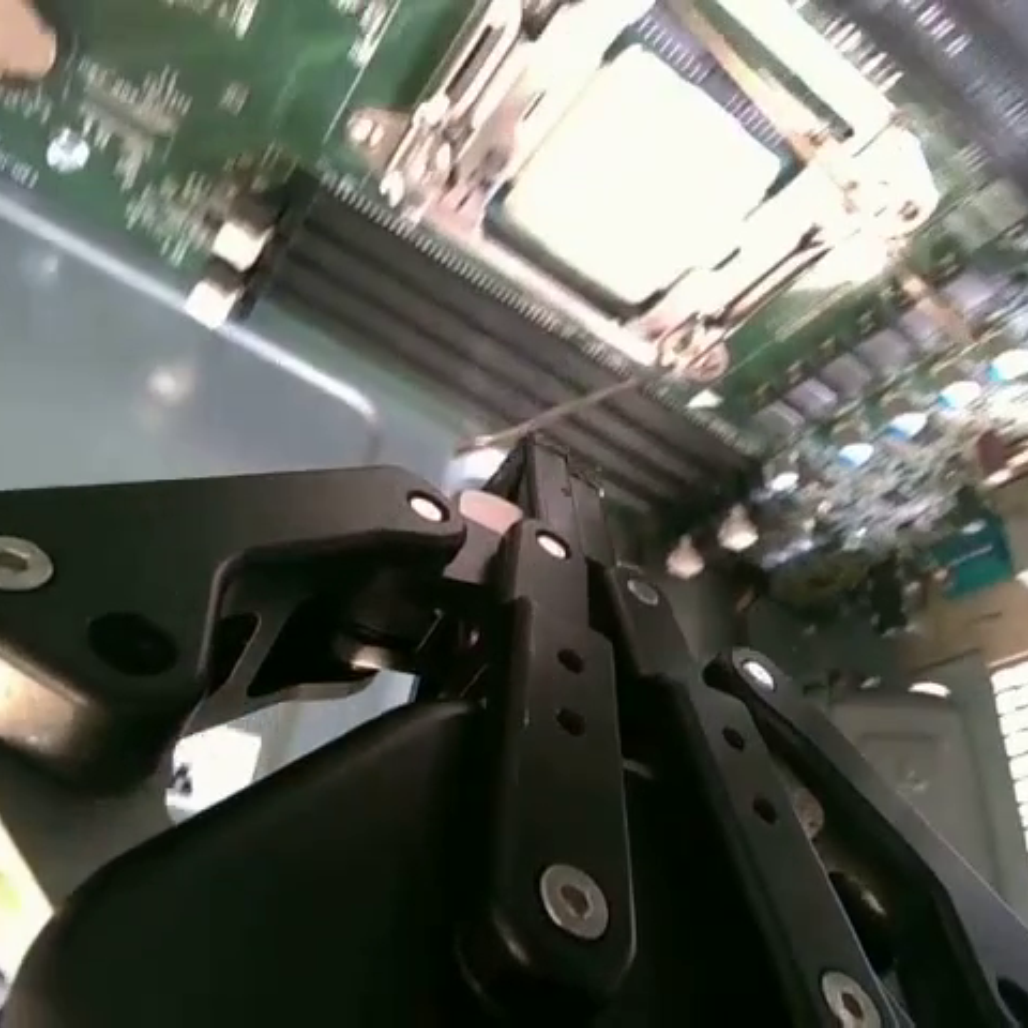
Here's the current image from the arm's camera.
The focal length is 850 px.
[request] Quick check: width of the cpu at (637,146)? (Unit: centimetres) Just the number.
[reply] 4.3
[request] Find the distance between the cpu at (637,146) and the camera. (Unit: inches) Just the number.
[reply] 6.2
